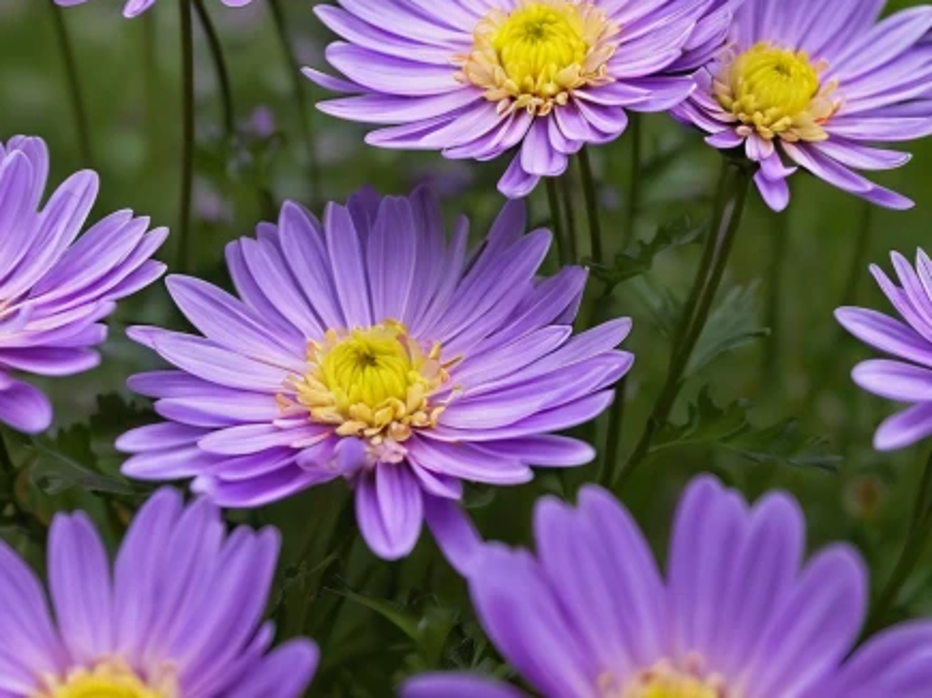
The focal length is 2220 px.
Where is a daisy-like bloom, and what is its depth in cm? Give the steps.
Pixel: (378, 369)
Opposite edges: (138, 390), (626, 335)
Size in the image = √((626 − 138)² + (390 − 335)²) = 491 px
Actual size ≈ 5.0 cm
Depth = focal length × actual size ÷ size in the image = 2220 × 5.0 ÷ 491 = 22.6 cm
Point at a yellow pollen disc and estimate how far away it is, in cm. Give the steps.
Pixel: (371, 382)
Opposite edges: (288, 384), (446, 382)
Size in the image = √((446 − 288)² + (384 − 382)²) = 158 px
Actual size ≈ 1.6 cm
Depth = focal length × actual size ÷ size in the image = 2220 × 1.6 ÷ 158 = 22.5 cm
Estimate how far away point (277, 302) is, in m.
0.235
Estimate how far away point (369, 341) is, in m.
0.232
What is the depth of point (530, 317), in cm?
22.8
